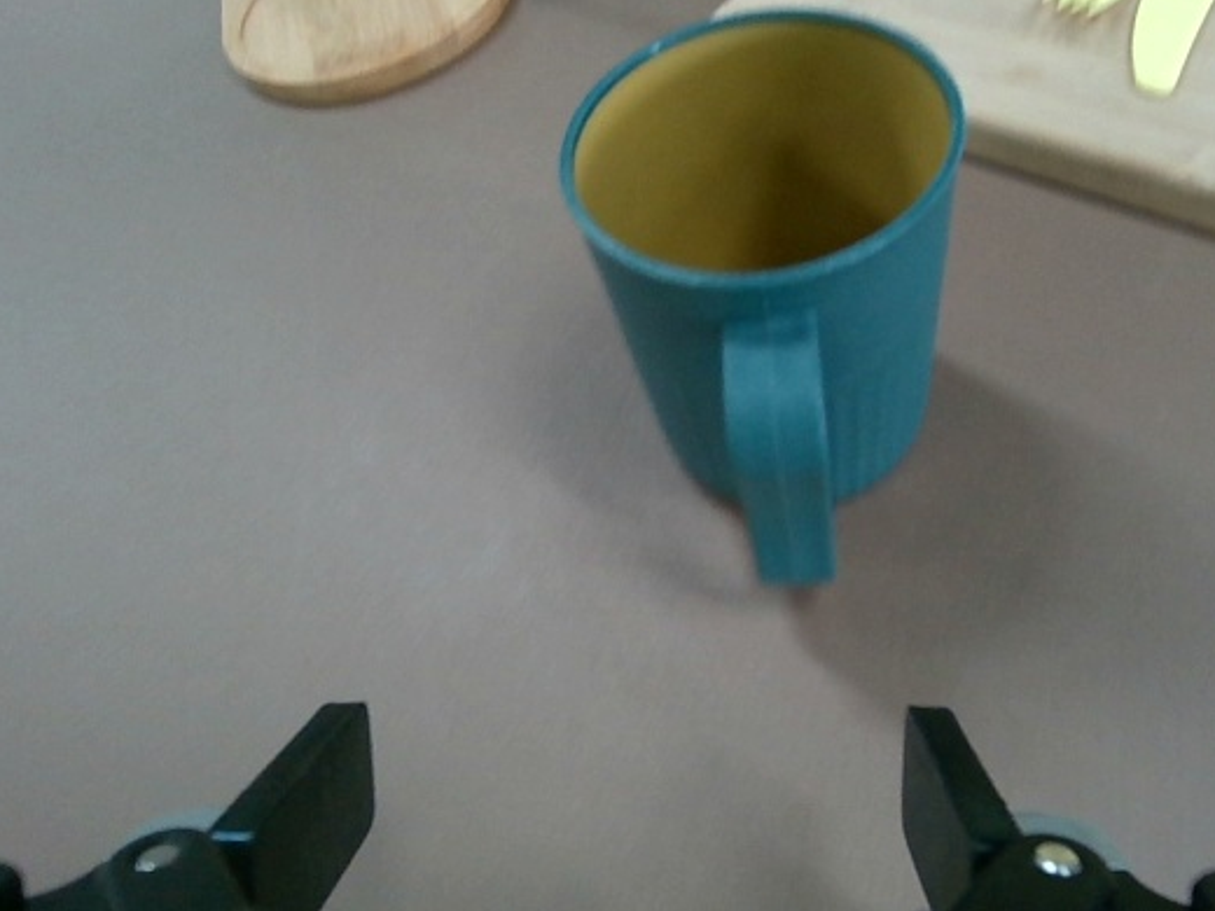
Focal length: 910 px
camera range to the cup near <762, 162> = 9 inches
